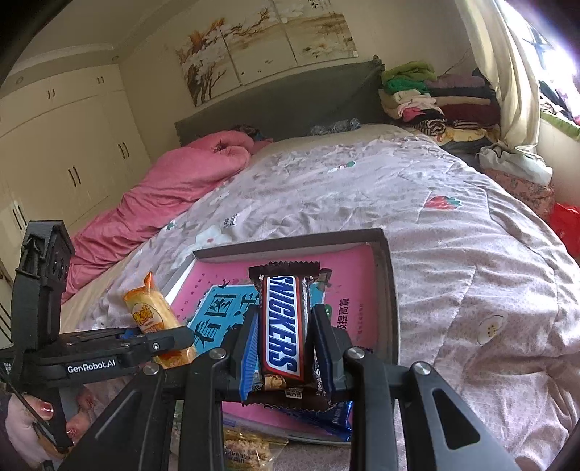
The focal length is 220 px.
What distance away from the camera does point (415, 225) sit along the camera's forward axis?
27.9cm

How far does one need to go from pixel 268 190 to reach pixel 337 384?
571 mm

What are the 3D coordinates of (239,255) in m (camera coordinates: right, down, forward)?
(-0.074, 0.003, 0.337)

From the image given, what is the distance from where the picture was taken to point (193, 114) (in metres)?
1.97

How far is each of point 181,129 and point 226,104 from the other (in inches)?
23.82

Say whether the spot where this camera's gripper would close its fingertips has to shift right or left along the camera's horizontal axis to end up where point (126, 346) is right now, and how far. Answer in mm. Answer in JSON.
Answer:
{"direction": "left", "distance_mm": 102}

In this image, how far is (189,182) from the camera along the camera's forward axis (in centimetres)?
74.2

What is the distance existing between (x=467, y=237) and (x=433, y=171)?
0.31 m

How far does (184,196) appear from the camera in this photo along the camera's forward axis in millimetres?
756

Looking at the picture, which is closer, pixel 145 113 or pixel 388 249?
pixel 388 249

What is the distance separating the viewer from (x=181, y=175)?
714mm

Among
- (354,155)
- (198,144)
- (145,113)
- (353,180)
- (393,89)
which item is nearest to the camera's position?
(353,180)

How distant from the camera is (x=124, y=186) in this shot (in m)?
2.02

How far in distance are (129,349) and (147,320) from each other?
0.06 meters

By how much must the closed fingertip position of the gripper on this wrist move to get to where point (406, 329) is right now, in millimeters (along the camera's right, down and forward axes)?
(104, 30, 38)

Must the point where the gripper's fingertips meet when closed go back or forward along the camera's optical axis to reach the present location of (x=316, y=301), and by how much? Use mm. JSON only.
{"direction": "forward", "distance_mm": 101}

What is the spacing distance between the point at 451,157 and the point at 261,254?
66.4cm

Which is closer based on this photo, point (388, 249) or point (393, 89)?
point (388, 249)

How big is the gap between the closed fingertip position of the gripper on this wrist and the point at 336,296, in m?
0.11

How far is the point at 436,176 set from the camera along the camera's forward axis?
1.334 feet

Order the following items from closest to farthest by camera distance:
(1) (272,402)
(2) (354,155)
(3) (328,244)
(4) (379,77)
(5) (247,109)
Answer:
(1) (272,402) < (3) (328,244) < (2) (354,155) < (4) (379,77) < (5) (247,109)

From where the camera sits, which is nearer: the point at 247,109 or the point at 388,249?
the point at 388,249

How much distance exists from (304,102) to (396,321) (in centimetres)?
201.6

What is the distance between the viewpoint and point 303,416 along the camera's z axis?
0.409ft

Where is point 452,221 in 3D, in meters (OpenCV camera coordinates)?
(0.242, -0.047, 0.257)

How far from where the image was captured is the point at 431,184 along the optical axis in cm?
38.2

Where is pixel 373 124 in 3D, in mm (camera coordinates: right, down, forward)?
(662, -989, 1410)
